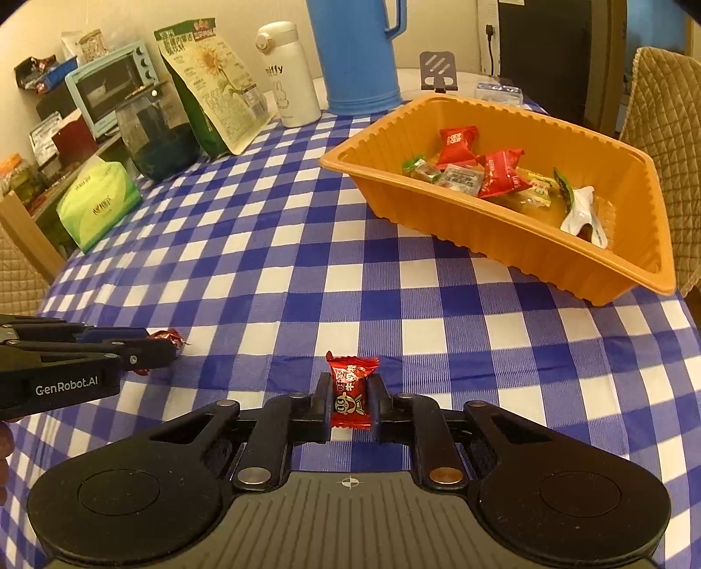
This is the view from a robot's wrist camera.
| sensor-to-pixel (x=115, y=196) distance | 15 in |
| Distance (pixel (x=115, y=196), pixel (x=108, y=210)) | 1 in |
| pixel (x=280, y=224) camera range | 12 in |
